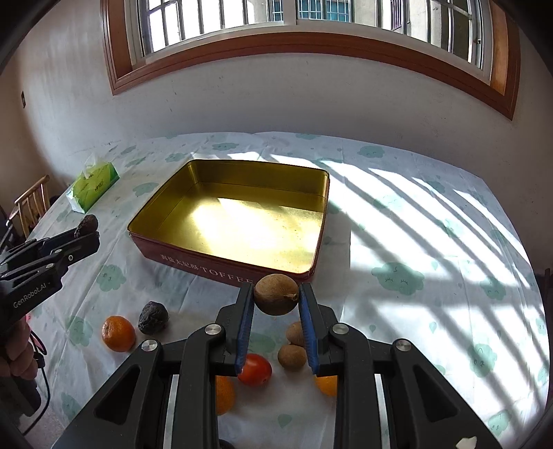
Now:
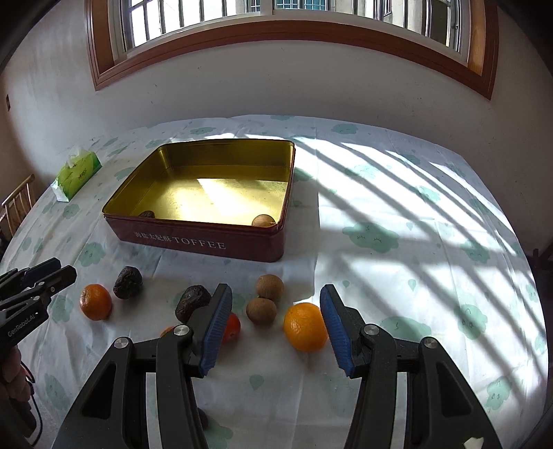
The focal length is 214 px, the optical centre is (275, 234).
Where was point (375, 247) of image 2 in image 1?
[402, 290]
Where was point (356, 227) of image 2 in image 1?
[385, 268]
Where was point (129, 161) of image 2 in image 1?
[148, 175]
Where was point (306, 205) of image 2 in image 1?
[336, 242]
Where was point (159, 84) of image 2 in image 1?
[179, 93]
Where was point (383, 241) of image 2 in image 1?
[409, 283]
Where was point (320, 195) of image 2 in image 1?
[351, 233]
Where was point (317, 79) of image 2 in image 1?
[343, 96]
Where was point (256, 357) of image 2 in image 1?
[284, 398]
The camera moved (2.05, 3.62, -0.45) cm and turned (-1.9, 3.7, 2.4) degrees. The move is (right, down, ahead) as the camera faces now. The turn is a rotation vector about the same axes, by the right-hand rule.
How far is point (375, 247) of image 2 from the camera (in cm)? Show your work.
Match in image 1: (402, 290)
Lens distortion: too large to triangulate
Estimated depth ≈ 22.4 cm
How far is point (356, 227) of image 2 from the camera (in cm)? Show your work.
Match in image 1: (385, 268)
Lens distortion: too large to triangulate
Estimated depth ≈ 24.4 cm
